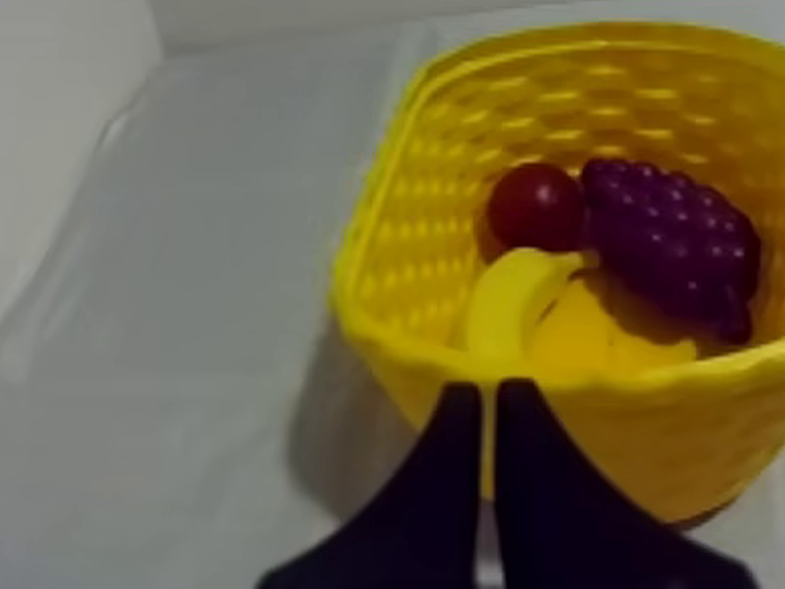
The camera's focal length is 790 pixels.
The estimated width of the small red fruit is 49 millimeters.
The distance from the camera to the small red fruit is 390 millimeters.
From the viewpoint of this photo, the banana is 343 millimeters away.
